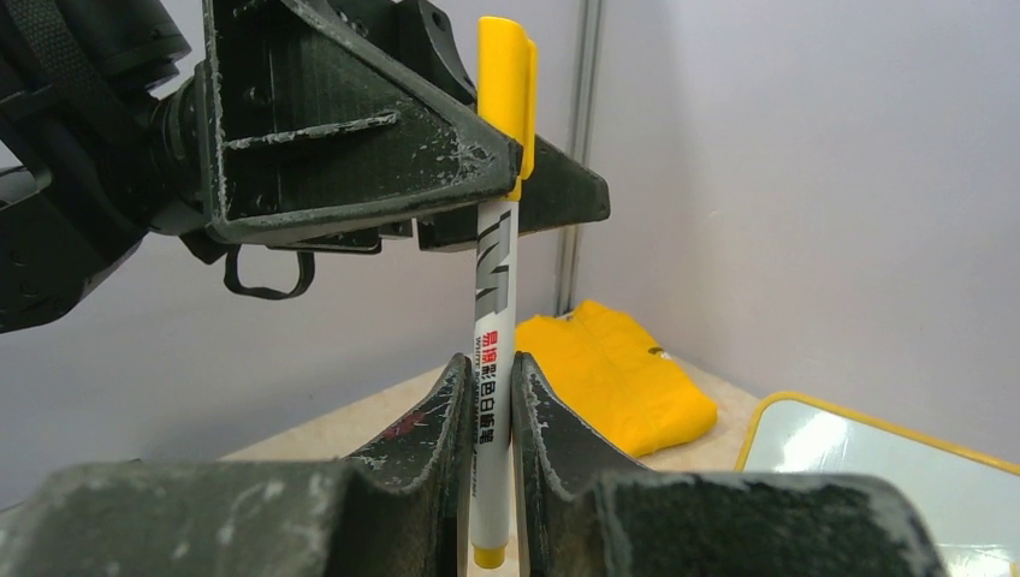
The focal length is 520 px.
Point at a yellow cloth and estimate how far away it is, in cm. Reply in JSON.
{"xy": [624, 387], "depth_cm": 71.5}
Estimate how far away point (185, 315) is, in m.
0.603
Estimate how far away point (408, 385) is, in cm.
78.2
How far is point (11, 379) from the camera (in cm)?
51.5
